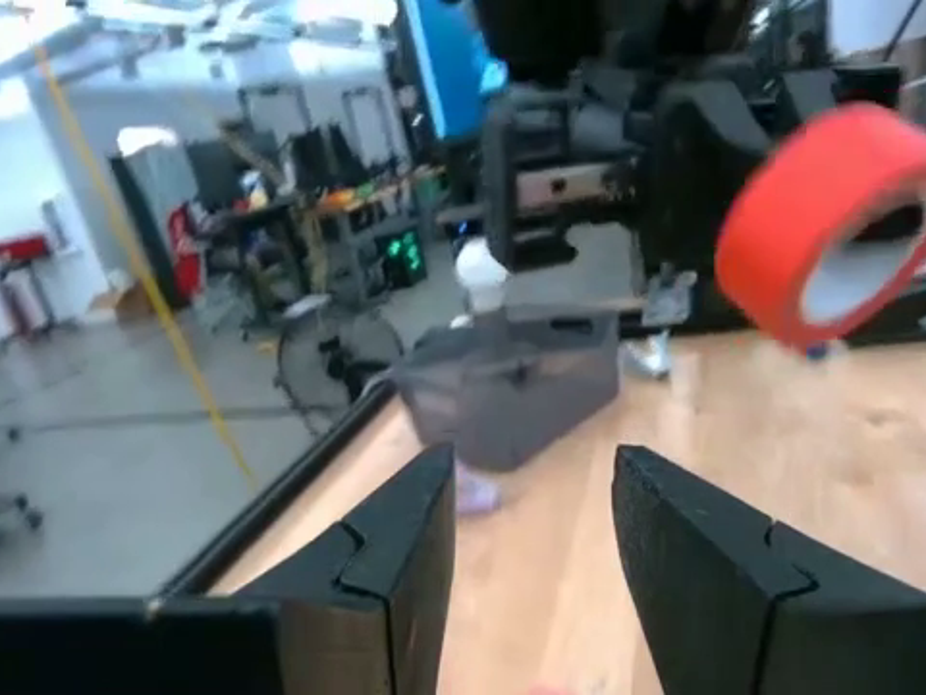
> Were the photo reflected across its horizontal midline, where would the red tape roll end up, left or right?
[A] left
[B] right
B
> In top-left-origin pixel coordinates, is the y of the red tape roll minus the y of the workstation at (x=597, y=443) positive or negative?
[A] positive
[B] negative
B
